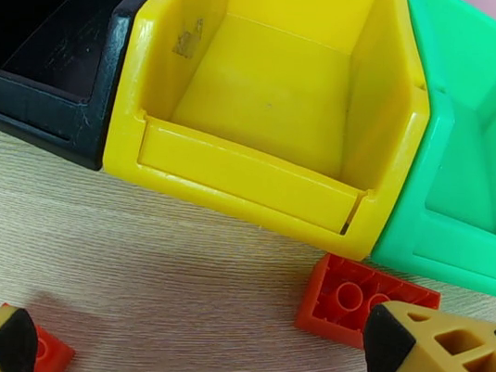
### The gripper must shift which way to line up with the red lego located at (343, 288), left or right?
right

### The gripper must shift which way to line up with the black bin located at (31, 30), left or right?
left

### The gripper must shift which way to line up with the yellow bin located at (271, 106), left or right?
right

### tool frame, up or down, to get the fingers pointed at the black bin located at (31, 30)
up

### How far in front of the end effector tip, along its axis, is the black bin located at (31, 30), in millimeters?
200 mm

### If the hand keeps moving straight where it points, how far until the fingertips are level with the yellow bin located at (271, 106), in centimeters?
15.6 cm

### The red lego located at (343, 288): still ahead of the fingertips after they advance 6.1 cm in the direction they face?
no

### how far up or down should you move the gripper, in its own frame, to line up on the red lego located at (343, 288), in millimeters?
down 36 mm

